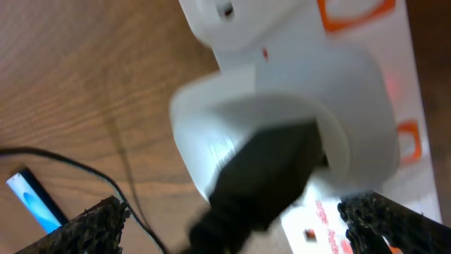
- required lateral move for the phone: left
- TCP to the phone along tool axis: 16 cm
